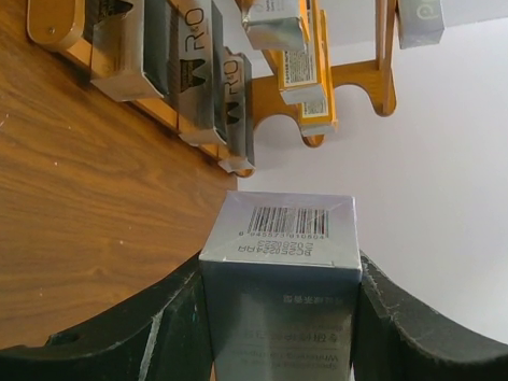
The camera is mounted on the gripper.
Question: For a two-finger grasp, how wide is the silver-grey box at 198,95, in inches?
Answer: about 2.1 in

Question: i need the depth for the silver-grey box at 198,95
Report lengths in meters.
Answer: about 0.507 m

